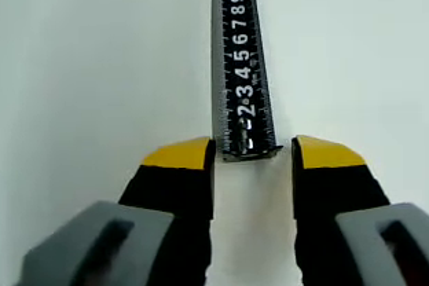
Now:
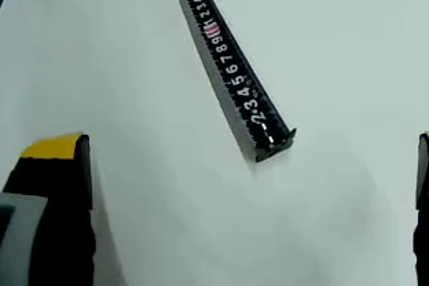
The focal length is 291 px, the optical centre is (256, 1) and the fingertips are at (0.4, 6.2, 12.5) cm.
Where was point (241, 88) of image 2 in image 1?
[241, 67]
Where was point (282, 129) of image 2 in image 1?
[268, 136]
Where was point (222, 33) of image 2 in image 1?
out of view
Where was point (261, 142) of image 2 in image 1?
[235, 144]
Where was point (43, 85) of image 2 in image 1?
out of view
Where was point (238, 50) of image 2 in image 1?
[256, 18]
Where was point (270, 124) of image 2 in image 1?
[256, 124]
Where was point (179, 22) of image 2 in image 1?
out of view
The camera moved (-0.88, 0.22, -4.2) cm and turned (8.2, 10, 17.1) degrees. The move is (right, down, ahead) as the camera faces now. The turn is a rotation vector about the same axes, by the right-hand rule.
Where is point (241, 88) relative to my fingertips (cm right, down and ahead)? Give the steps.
In image 1: (241, 67)
Lens distortion: small
With the camera's turn undone = (241, 67) rotated by (-8.2, -10, -17.1) degrees = (216, 123)
Shift in y = 123 − 88 = 35 px
Pixels from centre = 123 − 1 = 122 px
Depth = (focal length × move down − pixels from centre × move ahead) / shift = (291 × 0.22 − 122 × (-4.2)) / 35 = (64.02 − (-512.4)) / 35 = 576.42 / 35 = 16.5 cm
Right of the camera ≈ -0.9 cm
Down from the camera ≈ 5.1 cm
From the fingertips = (right, down, depth) − fingertips = (-0.9, 5.1, 16.5) − (0.4, 6.2, 12.5) = (-1.3, -1.1, 4.0) cm
Would the fingertips close on that exact spot? no
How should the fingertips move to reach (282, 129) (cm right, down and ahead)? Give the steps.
In image 1: (268, 136)
Lens distortion: noticeable, but triangulation still works here
With the camera's turn undone = (268, 136) rotated by (-8.2, -10, -17.1) degrees = (266, 187)
Shift in y = 187 − 129 = 58 px
Pixels from centre = 187 − 1 = 186 px
Depth = (focal length × move down − pixels from centre × move ahead) / shift = (291 × 0.22 − 186 × (-4.2)) / 58 = (64.02 − (-781.2)) / 58 = 845.22 / 58 = 14.6 cm
Right of the camera ≈ 1.4 cm
Down from the camera ≈ 6.9 cm
From the fingertips = (right, down, depth) − fingertips = (1.4, 6.9, 14.6) − (0.4, 6.2, 12.5) = (1.0, 0.7, 2.1) cm
Would the fingertips close on that exact spot? no
